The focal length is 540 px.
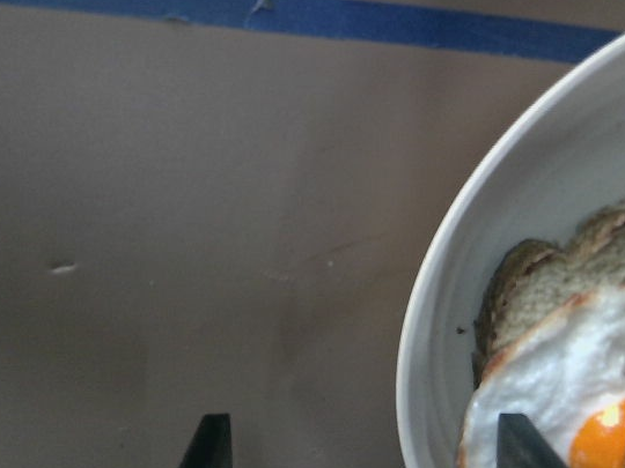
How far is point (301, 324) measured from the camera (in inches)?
6.40

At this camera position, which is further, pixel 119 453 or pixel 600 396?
pixel 119 453

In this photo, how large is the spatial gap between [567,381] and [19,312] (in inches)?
6.11

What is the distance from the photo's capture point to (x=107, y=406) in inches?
6.49

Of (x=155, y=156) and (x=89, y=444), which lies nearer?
(x=155, y=156)

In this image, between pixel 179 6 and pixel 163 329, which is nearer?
pixel 179 6

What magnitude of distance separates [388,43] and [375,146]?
0.03 metres

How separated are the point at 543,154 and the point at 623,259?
0.04 m

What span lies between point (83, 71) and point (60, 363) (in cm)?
8.5

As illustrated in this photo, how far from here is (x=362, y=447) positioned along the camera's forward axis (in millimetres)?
176

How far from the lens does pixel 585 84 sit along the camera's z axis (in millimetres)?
122

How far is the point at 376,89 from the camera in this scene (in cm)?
14.6

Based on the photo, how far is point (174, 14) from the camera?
0.450 feet

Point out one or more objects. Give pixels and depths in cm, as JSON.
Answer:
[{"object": "fried egg", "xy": [548, 370], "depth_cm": 14.4}]

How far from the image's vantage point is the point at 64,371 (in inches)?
6.32

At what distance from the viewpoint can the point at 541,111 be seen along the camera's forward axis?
121 mm

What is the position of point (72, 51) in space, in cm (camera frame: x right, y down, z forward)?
(-6.1, -4.6, 13.8)

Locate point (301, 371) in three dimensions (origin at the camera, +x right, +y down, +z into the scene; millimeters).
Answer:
(-3, 43, 167)
